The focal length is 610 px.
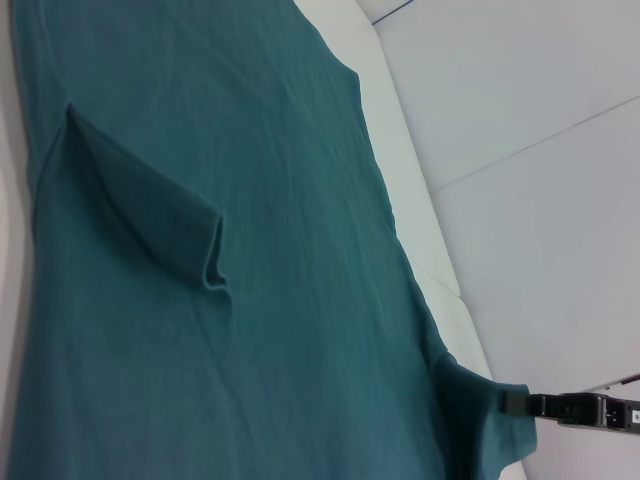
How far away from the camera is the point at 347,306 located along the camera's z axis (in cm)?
50.3

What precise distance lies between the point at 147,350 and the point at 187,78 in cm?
22.0

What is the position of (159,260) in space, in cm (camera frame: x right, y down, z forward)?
(-7.4, 0.8, 29.5)

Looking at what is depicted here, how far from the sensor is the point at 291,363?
38.6 cm

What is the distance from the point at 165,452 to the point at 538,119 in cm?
86.2

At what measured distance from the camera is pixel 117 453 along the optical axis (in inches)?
9.20

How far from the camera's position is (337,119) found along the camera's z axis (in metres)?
0.702

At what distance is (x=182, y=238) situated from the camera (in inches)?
10.71

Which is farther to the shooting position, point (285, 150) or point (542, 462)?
point (542, 462)

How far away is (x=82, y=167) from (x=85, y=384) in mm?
95

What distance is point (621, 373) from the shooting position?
0.794 metres

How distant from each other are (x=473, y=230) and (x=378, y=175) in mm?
289

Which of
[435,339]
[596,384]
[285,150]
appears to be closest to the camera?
[285,150]

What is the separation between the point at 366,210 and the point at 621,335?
41.0 cm

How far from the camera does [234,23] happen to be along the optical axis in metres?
0.539

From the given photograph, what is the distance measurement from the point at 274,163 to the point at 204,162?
4.23 inches

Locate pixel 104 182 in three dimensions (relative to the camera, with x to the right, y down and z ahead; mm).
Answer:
(-92, -27, 270)

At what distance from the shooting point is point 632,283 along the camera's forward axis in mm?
818

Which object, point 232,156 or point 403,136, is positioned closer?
point 232,156

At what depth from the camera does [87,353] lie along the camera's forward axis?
0.788ft

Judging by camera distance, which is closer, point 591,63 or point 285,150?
point 285,150

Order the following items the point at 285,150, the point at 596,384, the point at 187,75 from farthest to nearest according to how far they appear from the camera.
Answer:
the point at 596,384, the point at 285,150, the point at 187,75

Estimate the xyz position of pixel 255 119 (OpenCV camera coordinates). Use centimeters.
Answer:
(-4.7, -10.2, 49.6)
